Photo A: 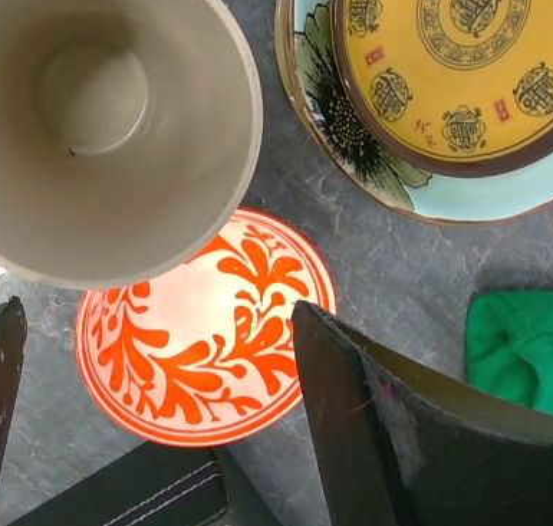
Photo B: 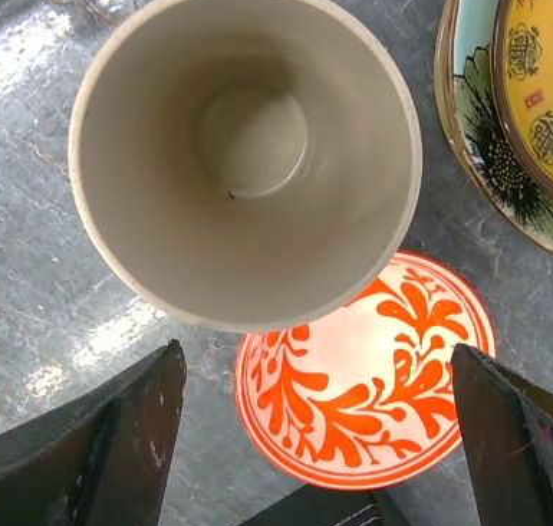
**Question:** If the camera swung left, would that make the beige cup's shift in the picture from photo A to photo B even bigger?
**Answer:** yes

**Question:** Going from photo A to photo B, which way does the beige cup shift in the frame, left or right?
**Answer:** right

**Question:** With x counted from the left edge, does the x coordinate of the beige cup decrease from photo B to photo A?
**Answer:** yes

